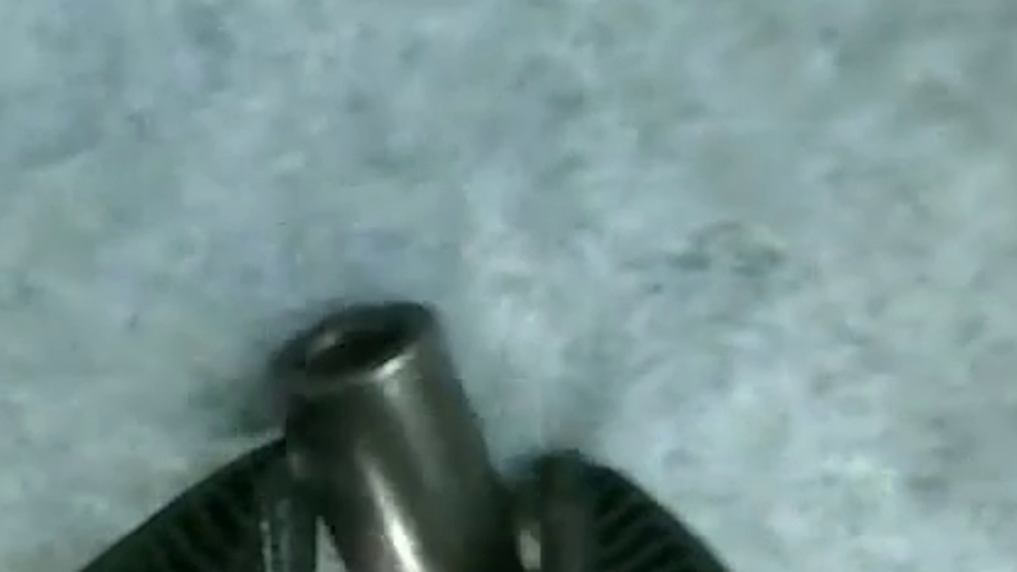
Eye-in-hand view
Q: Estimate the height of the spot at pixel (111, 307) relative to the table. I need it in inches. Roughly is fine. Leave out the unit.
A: 0
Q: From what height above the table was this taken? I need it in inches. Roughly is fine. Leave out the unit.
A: 4
